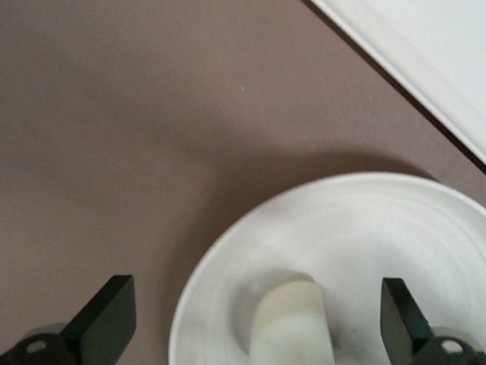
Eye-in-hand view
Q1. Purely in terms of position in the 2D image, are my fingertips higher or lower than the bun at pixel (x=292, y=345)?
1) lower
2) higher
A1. 2

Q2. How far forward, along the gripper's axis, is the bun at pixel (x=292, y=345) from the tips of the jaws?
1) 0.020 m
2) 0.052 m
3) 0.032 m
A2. 3

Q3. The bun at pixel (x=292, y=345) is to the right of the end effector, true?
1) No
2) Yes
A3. 2

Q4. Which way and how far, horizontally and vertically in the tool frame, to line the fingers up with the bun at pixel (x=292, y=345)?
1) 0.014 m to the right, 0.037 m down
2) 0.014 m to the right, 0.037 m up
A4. 1

